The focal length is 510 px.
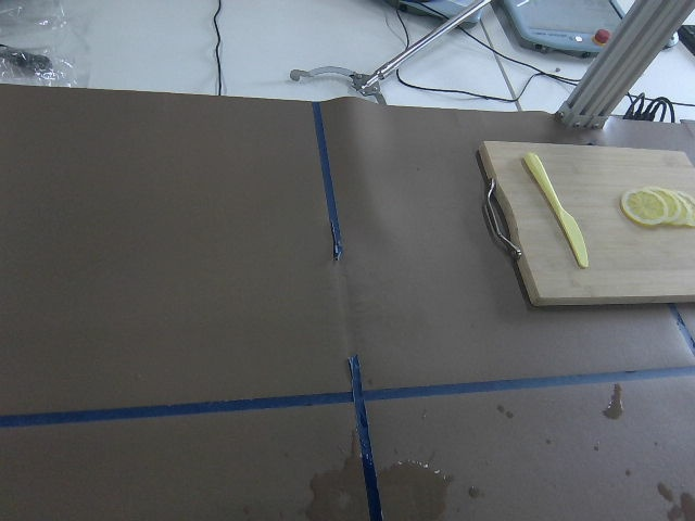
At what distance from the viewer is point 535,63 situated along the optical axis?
39.50 inches

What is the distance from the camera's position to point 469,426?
478mm

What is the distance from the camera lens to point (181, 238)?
1.725 feet

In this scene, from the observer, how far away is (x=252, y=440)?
435 millimetres

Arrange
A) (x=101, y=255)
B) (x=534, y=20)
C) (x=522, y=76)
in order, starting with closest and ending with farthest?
(x=101, y=255)
(x=522, y=76)
(x=534, y=20)

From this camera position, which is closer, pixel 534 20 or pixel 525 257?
pixel 525 257

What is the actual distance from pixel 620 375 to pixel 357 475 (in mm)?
308

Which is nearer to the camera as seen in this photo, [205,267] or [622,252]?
[205,267]

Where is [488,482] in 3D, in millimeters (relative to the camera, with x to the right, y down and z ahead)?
(125, 197, 453)

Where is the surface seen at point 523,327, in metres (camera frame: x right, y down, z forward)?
(0.190, 0.069, 0.548)

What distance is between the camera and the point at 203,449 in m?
0.42

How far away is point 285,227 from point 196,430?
0.754ft

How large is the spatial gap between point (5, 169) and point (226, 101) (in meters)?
0.26

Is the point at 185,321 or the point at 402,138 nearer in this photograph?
the point at 185,321

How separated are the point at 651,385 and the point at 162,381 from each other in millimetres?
497

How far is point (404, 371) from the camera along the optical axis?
49.4 centimetres

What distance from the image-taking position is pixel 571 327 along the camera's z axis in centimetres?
55.9

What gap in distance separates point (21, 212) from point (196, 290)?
19.5cm

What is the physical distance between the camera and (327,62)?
886 mm

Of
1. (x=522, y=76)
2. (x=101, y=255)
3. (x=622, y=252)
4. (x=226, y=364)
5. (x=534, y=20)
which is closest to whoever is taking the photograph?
(x=226, y=364)

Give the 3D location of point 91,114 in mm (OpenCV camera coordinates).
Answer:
(-299, -174, 589)

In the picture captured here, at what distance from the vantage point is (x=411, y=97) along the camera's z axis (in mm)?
878

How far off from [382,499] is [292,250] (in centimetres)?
26.0
